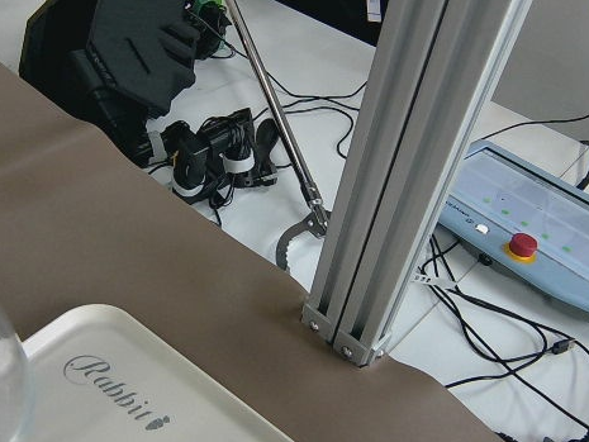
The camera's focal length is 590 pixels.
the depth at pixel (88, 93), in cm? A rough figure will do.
69
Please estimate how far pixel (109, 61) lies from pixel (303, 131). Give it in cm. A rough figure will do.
32
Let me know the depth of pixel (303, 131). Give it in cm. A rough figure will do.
91
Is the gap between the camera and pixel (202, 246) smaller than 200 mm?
no
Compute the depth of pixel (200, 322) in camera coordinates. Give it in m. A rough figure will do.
0.47
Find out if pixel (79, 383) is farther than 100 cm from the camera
no
